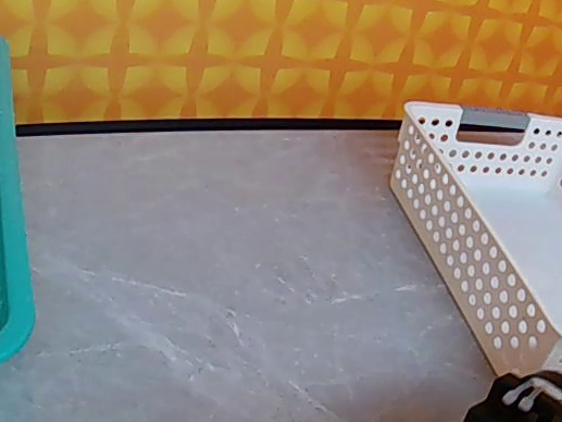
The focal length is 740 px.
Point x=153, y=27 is 9 cm above the table.
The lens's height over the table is 35 cm.
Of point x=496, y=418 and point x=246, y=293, point x=496, y=418 is higher.
